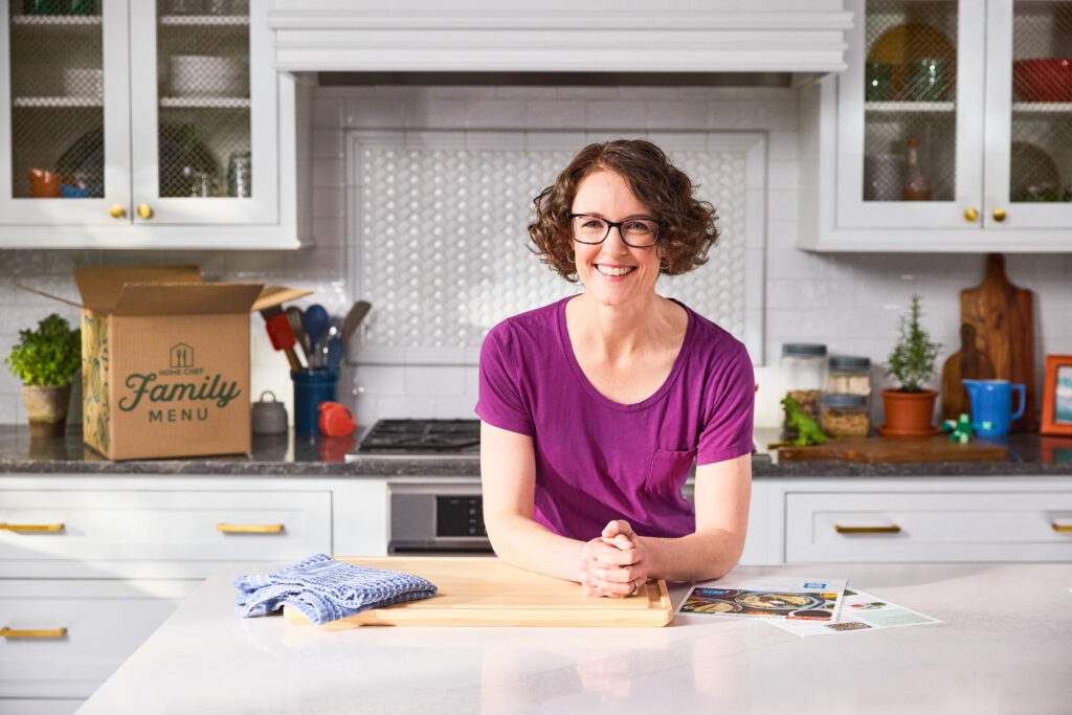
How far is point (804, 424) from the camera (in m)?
2.95
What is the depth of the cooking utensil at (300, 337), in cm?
328.5
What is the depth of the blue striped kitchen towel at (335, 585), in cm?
147.1
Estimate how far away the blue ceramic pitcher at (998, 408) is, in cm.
319.5
